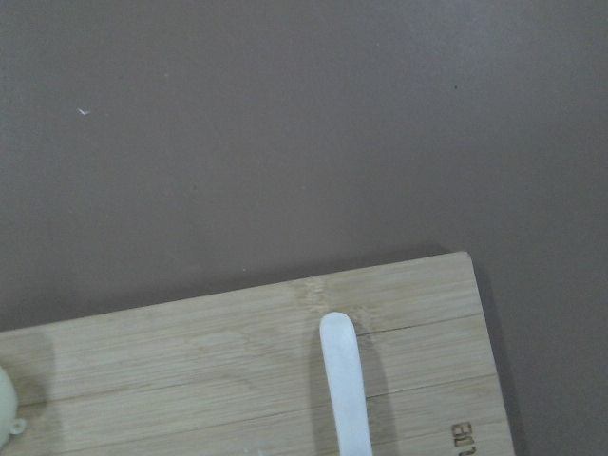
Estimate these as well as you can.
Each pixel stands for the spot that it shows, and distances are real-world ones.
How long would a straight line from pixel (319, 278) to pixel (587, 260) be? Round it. 15cm
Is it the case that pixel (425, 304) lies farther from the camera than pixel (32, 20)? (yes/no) no
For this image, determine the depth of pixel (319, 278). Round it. 23cm
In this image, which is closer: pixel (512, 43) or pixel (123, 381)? pixel (123, 381)
